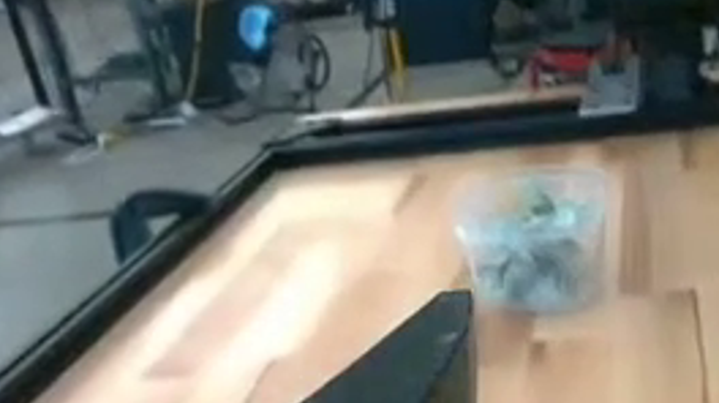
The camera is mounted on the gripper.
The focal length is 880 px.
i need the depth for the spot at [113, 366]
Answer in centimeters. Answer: Around 41.8 cm.
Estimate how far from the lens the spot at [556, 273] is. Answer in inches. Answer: Somewhere near 15.5 in.
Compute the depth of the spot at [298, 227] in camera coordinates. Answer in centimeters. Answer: About 49.9 cm from the camera.
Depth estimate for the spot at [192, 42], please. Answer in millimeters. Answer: It's about 3637 mm away.
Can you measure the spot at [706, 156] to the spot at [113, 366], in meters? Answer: I get 0.311 m.
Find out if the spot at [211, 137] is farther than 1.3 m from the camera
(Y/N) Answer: Y
